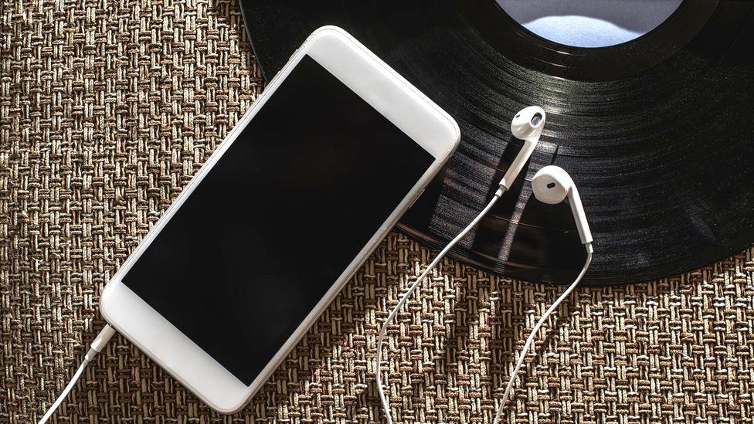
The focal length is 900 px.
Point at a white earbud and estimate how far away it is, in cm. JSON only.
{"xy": [529, 137], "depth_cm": 37.0}
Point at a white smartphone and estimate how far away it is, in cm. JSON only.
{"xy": [279, 218], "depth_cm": 38.4}
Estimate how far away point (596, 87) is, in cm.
38.6
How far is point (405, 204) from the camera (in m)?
0.38
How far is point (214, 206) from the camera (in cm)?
38.5
